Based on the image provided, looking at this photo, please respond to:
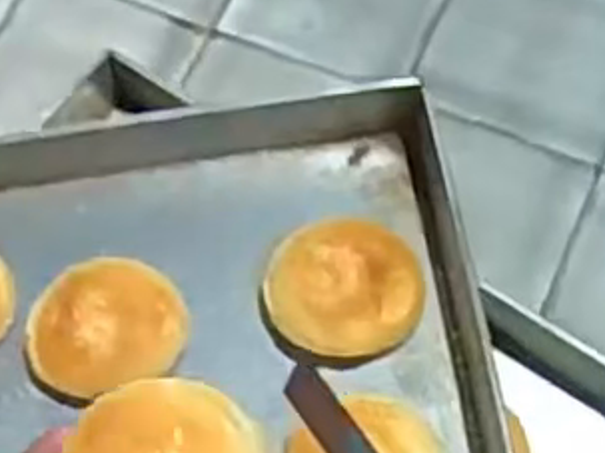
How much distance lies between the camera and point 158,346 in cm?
75.5

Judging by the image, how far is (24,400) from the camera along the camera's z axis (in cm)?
76.8

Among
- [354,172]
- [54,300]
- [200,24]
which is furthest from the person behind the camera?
[200,24]

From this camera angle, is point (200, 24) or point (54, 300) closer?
point (54, 300)

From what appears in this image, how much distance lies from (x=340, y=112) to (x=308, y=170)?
0.049 metres

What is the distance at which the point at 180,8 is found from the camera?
1937mm

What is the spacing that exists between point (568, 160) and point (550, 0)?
1.053 feet

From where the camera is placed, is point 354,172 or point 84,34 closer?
point 354,172

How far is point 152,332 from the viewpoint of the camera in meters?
0.748

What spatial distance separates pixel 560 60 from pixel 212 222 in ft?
3.813

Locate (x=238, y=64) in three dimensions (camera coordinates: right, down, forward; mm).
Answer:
(-99, -250, 1902)

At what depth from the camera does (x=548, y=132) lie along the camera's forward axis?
5.887ft

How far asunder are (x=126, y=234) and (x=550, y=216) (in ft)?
3.240

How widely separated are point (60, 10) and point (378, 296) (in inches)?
52.64

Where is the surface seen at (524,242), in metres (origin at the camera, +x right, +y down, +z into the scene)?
(0.309, 0.023, 1.701)

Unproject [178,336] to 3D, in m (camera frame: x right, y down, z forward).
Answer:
(-0.079, 0.070, 0.772)

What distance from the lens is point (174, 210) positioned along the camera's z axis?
0.852m

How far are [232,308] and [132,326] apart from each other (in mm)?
101

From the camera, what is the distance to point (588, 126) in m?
1.816

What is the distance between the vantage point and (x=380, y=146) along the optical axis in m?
0.842

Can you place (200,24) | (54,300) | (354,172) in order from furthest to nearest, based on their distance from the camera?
(200,24) > (354,172) > (54,300)

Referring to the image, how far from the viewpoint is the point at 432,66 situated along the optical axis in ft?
6.197
